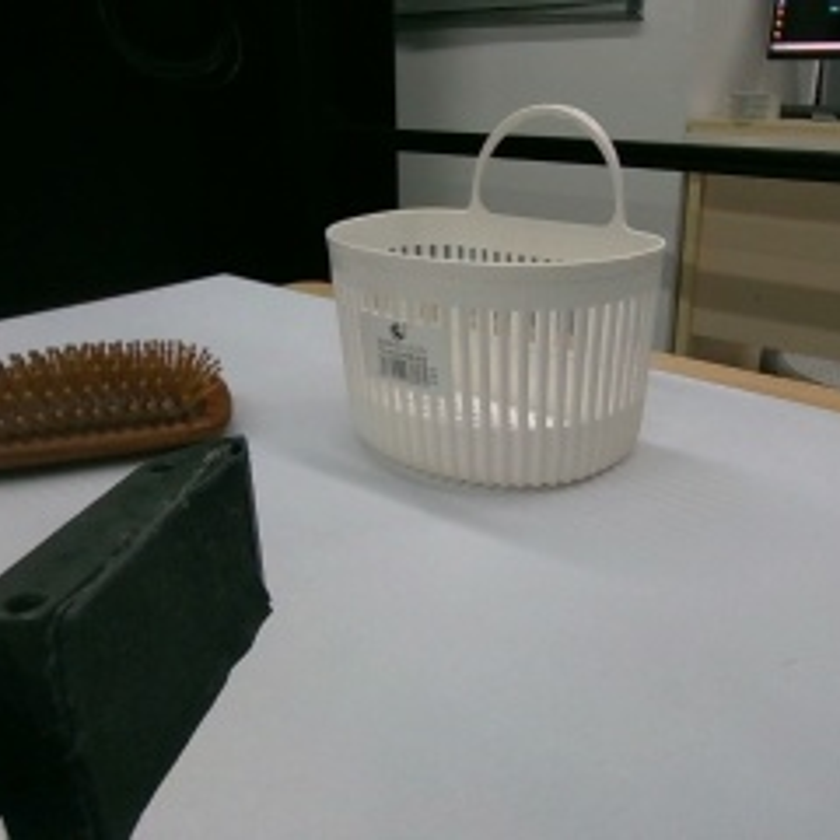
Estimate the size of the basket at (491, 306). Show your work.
Actual span ≈ 13.9 cm
Opposite edges: (342, 323), (661, 279)
Apparent span = sqrt((661 - 342)^2 + (323 - 279)^2) = 322 px
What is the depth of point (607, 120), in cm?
149.5
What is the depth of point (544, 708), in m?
0.21
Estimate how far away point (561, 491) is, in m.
0.33
